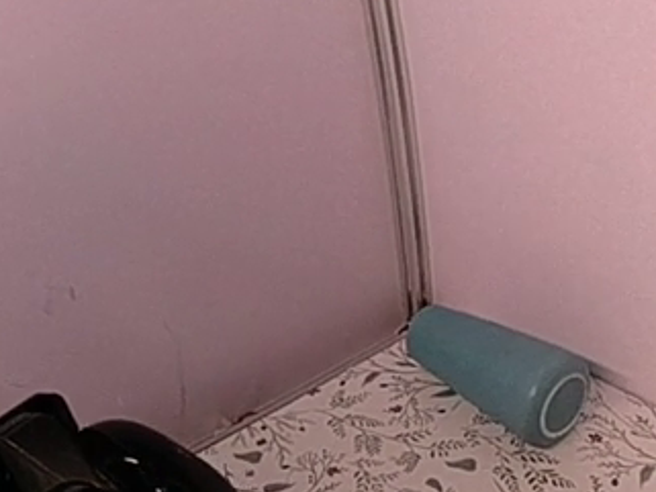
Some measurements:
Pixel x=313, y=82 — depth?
79.2cm.
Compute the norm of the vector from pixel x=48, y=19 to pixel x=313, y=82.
31.2cm.
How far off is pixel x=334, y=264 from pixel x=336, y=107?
19.7cm.
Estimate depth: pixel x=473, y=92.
76.6cm.
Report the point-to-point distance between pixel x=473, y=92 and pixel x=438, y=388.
33.6cm.
